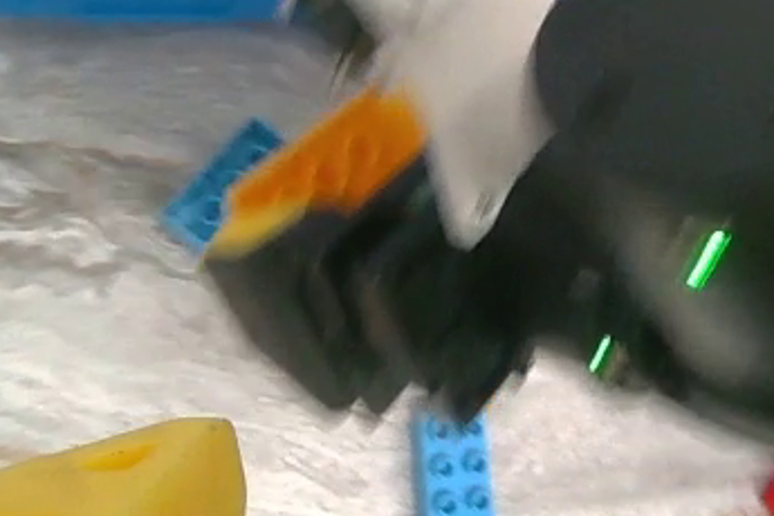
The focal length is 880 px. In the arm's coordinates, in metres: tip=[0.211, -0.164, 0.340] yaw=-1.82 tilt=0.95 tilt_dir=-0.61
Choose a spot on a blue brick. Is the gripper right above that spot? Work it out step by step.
Blue brick: at (191, 214)
Going straight down, the gripper lands at: (186, 508)
Gap right in the image ~ -0.017 m
Gap up in the image ~ 0.120 m
Image right, in the arm's axes = (cos(yaw), sin(yaw)) = (cos(-1.82), sin(-1.82)) = (-0.247, -0.969)
Image up, in the arm's axes = (-sin(yaw), cos(yaw)) = (0.969, -0.247)
Move = gap right * image right + gap up * image up = -0.017 * (-0.247, -0.969) + 0.120 * (0.969, -0.247) = (0.120, -0.013) m
Goal = tip + move = (0.211, -0.164) + (0.120, -0.013) = (0.331, -0.177) m
Distance to move = sqrt(0.120**2 + (-0.013)**2) = 0.121 m
Lined up (within 0.02 m)? 0.121 >= 0.02, so no
